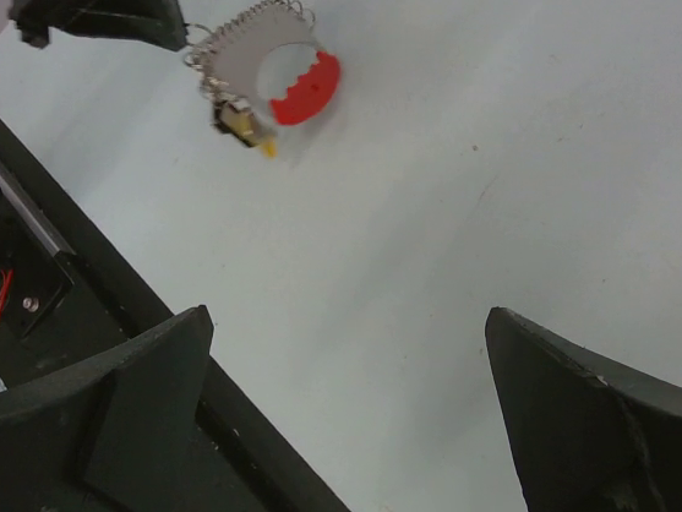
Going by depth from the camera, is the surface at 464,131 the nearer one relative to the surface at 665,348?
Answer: No.
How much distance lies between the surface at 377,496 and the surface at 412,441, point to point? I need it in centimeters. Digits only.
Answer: 4.2
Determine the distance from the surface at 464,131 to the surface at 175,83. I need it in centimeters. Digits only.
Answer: 28.7
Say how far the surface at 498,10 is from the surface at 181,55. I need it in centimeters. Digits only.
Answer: 29.9
